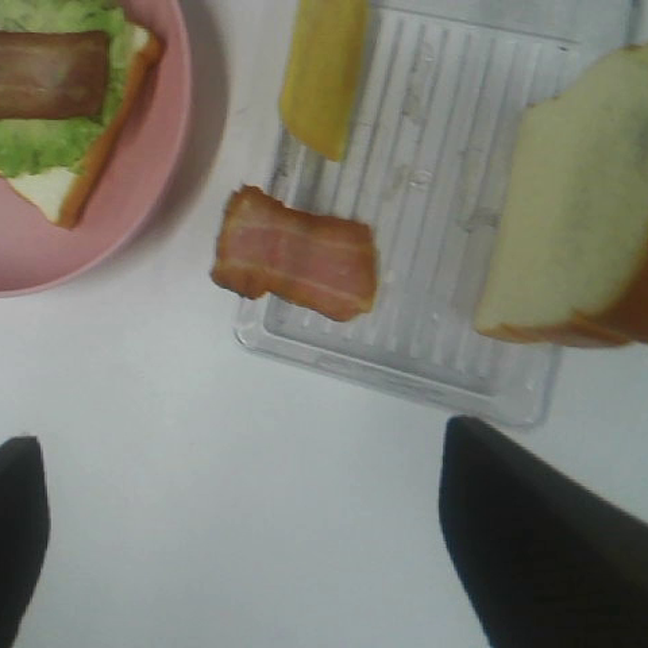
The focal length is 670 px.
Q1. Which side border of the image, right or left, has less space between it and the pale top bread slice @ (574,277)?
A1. right

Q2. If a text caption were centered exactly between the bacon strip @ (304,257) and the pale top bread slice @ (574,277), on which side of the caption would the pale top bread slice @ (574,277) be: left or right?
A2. right

